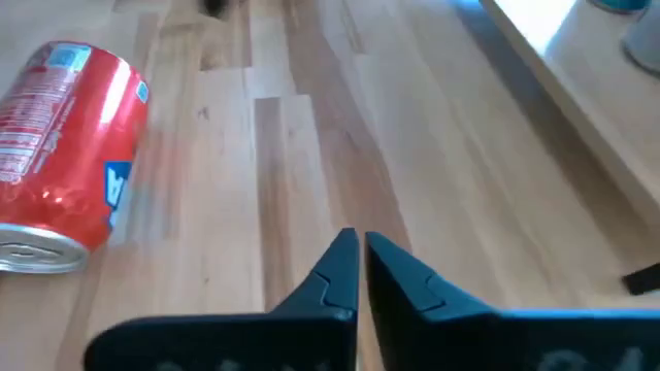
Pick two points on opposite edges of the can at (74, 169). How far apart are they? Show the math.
Actual size: about 12.8 cm
Opposite edges: (74, 42), (74, 269)
Size in the image = 269 - 42 = 227 px
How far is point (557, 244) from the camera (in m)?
0.203
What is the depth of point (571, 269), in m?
0.195
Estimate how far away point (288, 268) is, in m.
0.189
